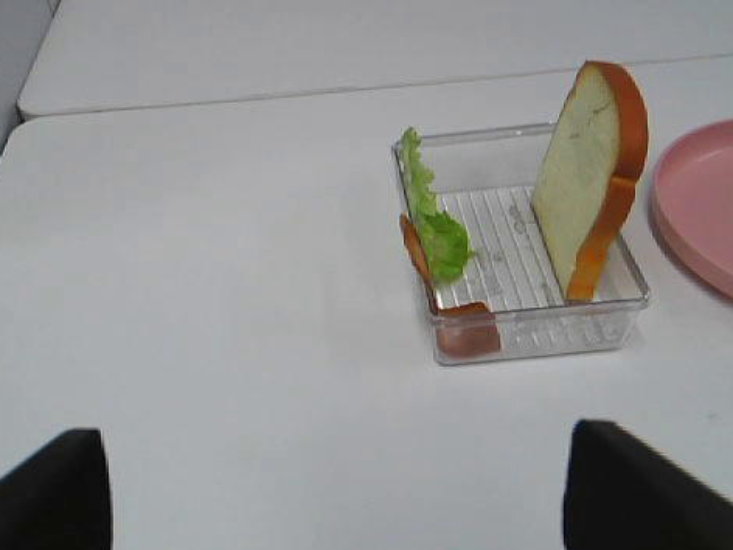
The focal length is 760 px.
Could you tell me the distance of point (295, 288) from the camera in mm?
549

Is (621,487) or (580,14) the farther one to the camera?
(580,14)

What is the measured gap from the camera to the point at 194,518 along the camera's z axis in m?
0.424

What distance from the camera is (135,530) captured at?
42.0cm

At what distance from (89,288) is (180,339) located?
3.61 inches

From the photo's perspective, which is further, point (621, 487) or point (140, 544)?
point (140, 544)

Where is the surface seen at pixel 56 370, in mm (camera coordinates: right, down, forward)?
(-205, 63, 501)

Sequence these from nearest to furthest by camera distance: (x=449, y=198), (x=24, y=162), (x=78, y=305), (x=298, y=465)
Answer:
(x=298, y=465) < (x=78, y=305) < (x=449, y=198) < (x=24, y=162)

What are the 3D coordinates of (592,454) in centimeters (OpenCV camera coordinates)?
(3.2, 2.5, 11.0)

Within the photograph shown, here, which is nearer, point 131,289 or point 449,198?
point 131,289

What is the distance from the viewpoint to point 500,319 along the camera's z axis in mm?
463

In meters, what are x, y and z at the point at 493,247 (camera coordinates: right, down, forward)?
(0.094, -0.020, 0.573)

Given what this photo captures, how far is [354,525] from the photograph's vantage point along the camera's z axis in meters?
0.419

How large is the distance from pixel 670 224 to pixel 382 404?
24.1cm

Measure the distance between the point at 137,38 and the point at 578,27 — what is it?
1.527ft

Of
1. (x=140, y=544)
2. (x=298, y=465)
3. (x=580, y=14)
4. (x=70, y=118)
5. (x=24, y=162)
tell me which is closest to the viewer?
(x=140, y=544)

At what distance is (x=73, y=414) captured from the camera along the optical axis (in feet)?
1.559

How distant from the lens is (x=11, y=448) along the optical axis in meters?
0.459

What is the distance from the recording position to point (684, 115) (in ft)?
2.245

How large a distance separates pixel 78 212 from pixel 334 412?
293 millimetres

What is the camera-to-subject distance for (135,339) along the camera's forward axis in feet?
1.699

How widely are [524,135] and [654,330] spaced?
17.7cm

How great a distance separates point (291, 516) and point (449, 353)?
14.3 cm
